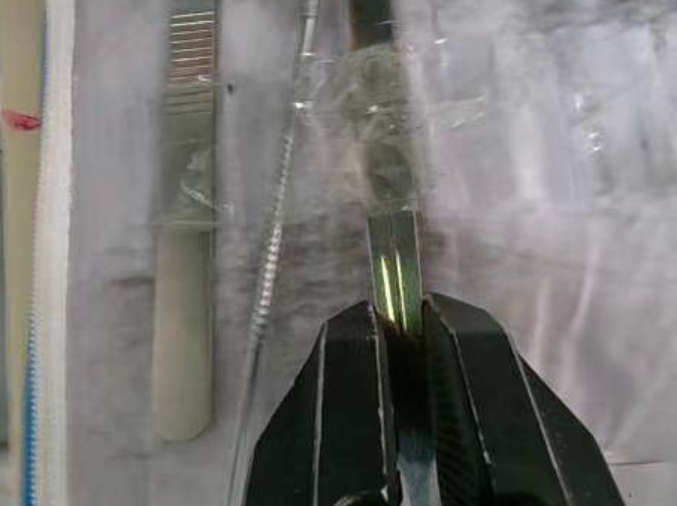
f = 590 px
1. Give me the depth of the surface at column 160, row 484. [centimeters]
about 10.6 cm
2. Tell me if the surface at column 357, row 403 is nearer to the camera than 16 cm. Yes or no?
yes
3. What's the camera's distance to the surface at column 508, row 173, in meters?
about 0.112 m
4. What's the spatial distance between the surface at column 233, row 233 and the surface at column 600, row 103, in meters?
about 0.075 m
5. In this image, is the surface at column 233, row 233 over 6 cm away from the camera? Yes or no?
yes
